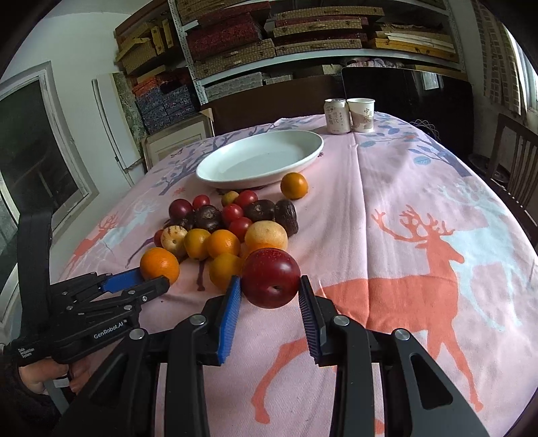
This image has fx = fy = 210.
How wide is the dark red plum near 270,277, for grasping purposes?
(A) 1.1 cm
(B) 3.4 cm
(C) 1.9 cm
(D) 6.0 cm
B

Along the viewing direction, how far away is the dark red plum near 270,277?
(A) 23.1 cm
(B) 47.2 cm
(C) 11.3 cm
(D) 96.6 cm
C

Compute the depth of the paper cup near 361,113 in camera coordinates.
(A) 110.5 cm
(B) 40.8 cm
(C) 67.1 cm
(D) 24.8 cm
B

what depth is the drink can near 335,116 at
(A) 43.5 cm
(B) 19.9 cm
A

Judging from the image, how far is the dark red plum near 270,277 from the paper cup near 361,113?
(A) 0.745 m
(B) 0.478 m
B

